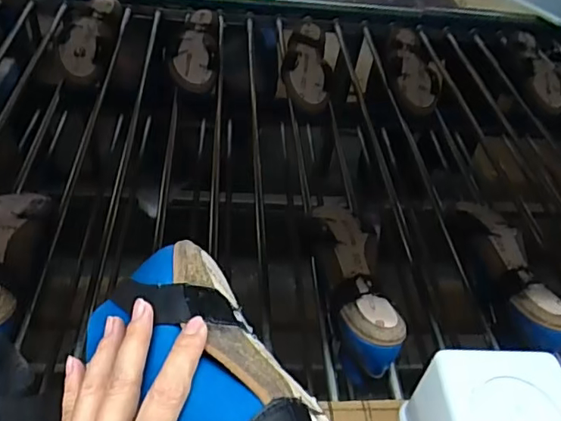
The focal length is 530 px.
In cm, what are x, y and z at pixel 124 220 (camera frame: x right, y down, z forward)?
(-31.7, 2.1, 108.1)

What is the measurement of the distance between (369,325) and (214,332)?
0.265 metres

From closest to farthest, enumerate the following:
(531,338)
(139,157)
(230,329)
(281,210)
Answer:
1. (230,329)
2. (531,338)
3. (281,210)
4. (139,157)

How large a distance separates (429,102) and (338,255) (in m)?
0.462

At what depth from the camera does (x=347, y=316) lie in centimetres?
53.5

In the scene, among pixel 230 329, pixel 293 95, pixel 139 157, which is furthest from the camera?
pixel 139 157

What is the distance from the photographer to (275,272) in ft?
3.656

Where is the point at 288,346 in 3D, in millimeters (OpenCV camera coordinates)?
(17, 275, 1075)

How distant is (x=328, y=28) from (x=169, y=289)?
1.027 meters

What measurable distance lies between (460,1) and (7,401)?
1227 millimetres

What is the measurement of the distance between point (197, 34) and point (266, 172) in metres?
0.461

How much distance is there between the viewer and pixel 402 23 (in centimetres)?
122.4

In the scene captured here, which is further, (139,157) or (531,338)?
(139,157)

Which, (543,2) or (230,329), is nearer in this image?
(230,329)

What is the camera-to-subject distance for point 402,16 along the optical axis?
1.215 m

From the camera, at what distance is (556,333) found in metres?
0.553

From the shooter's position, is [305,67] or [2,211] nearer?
[2,211]

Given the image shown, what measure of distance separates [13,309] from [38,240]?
0.350 ft

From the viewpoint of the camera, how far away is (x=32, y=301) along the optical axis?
574mm

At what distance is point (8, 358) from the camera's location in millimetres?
380

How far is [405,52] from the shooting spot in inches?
39.57

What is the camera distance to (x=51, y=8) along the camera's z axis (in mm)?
1176

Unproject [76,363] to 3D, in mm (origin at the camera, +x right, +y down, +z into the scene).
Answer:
(-118, 89, 309)
